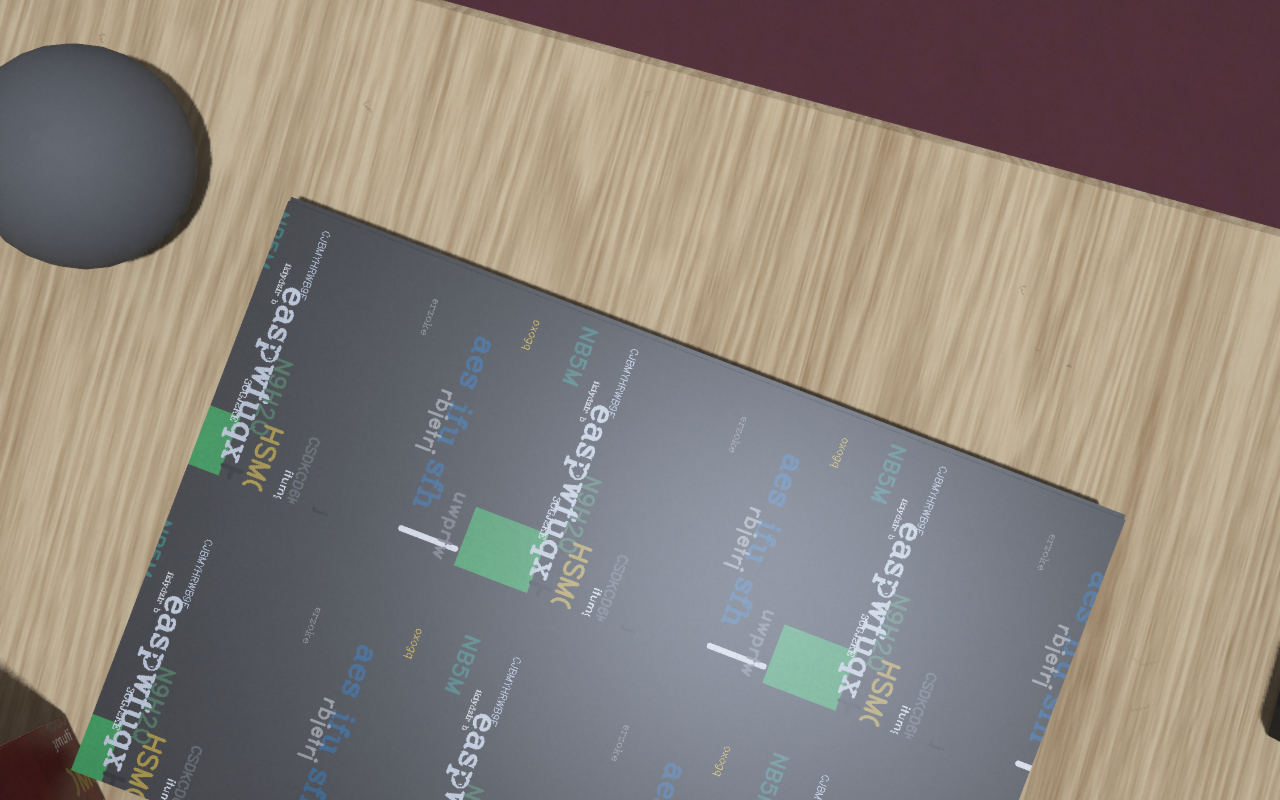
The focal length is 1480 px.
Q: Along the viewing direction, how far away is the ball seen at (x=90, y=156)?
A: 27 cm
Q: Along the viewing direction, how far away is the book seen at (x=571, y=567)?
A: 29 cm
Q: Along the viewing direction, how far away is the point at (x=1133, y=3)?
A: 122 cm
Q: Along the viewing direction, how far away is the point at (x=0, y=54)?
A: 31 cm
Q: Along the viewing direction, how far away is the point at (x=618, y=797)?
A: 29 cm
Q: Along the viewing direction, how far away is the point at (x=1015, y=259)?
A: 31 cm
